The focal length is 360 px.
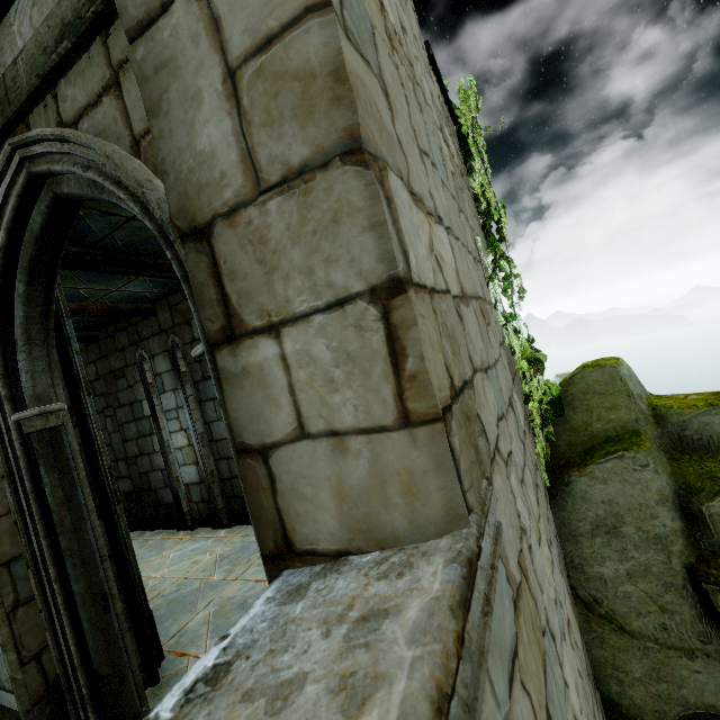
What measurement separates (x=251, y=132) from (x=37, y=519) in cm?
298

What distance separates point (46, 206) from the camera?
2215 millimetres

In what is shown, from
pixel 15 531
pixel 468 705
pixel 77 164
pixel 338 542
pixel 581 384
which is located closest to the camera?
pixel 468 705

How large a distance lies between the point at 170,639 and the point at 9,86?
4.72m

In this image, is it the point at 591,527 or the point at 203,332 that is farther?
the point at 591,527

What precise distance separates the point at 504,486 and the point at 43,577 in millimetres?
3160

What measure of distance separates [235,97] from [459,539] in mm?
1355

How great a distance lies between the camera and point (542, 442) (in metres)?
3.35

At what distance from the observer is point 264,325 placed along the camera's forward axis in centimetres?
109

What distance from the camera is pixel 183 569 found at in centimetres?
523

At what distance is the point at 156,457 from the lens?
7.11m

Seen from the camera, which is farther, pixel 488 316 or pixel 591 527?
pixel 591 527

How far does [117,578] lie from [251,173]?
3828 millimetres

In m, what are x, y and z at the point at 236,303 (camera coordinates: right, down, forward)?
(-0.38, -0.17, 1.11)

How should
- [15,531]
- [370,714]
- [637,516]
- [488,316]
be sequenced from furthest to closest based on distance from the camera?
[637,516] → [15,531] → [488,316] → [370,714]

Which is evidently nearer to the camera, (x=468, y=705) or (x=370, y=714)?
(x=370, y=714)

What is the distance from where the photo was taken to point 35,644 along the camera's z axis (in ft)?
8.81

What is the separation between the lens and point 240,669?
29.8 inches

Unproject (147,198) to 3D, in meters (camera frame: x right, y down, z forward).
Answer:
(-0.98, -0.74, 1.66)

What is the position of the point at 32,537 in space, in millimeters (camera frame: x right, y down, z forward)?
(-2295, 1240, 2520)

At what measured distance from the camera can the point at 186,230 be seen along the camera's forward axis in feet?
3.83

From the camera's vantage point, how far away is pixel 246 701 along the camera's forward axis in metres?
0.66

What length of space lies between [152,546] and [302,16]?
7.92 m
